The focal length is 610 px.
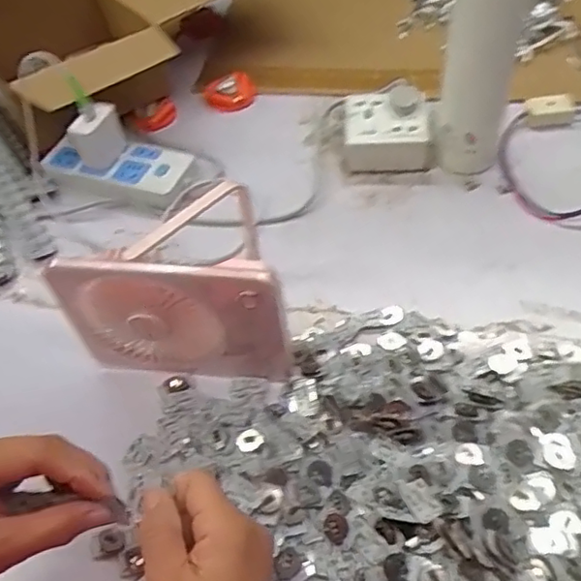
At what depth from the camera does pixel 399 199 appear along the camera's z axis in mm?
637

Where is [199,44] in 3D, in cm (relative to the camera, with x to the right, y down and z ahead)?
(-12.6, -34.2, 84.2)

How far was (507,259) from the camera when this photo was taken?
0.567 meters

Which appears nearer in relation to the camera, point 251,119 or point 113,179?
point 113,179

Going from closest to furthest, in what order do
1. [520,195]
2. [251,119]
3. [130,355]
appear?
[130,355] < [520,195] < [251,119]

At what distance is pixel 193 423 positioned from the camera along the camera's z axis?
1.594 feet

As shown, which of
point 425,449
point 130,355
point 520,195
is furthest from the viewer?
point 520,195

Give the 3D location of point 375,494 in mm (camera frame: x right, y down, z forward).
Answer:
(61, 146, 433)

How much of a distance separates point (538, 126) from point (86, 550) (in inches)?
24.16

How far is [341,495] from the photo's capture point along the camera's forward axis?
436 mm

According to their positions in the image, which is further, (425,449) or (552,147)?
(552,147)

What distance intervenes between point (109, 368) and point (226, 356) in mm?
105

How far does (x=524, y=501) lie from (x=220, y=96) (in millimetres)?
588

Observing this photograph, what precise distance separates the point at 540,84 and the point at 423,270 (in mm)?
343

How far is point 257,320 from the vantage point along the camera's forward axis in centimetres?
53.7

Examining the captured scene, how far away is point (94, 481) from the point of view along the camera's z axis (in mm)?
343

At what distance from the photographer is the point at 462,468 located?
17.21 inches

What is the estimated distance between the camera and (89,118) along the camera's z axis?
64.6 centimetres

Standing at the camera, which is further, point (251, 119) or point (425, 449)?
point (251, 119)

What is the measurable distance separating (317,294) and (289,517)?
21.5cm

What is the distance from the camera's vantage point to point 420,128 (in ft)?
2.095

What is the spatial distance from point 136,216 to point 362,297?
0.268m

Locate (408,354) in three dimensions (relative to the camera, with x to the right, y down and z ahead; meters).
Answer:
(0.098, 0.053, 0.503)
